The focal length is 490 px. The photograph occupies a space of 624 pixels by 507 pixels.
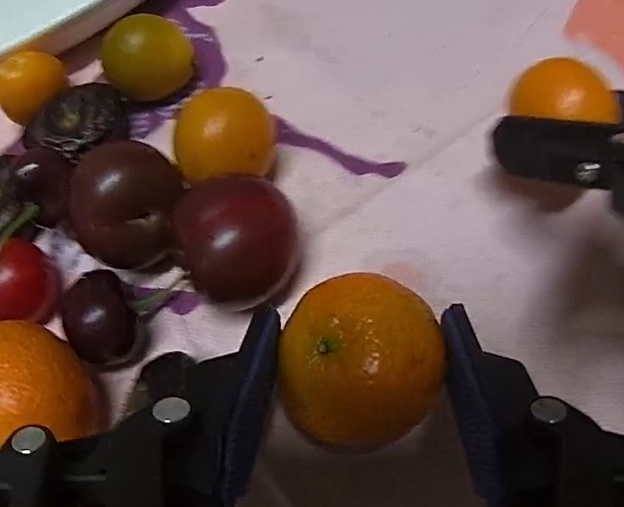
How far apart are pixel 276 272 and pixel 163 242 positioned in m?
0.038

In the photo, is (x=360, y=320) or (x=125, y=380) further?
(x=125, y=380)

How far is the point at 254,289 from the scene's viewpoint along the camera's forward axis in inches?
5.04

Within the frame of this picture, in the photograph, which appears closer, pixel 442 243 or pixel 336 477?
pixel 336 477

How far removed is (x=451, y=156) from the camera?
0.548 ft

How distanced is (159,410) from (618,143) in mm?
111

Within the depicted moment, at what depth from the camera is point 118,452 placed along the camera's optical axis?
68mm

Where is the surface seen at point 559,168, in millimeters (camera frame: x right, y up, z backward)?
(65, 21, -115)

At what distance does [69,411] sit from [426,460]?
9.3 cm

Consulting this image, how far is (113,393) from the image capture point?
136mm

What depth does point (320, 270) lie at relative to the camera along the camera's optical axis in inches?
5.97

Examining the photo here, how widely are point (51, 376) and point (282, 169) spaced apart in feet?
0.345

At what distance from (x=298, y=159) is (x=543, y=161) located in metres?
0.087

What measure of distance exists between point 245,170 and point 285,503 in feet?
0.324

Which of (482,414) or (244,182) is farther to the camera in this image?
(244,182)

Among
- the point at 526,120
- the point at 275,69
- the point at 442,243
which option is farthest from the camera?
the point at 275,69

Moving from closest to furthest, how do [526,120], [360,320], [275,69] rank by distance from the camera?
1. [360,320]
2. [526,120]
3. [275,69]

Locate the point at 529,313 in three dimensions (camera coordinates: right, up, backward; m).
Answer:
(0.065, -0.020, -0.136)

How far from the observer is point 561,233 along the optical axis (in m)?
0.147

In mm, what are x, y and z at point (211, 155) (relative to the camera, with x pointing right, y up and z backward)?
(-31, 29, -145)

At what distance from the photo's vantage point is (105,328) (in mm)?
126

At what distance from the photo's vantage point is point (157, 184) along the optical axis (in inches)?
5.49

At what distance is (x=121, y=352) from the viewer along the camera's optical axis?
12.9 centimetres
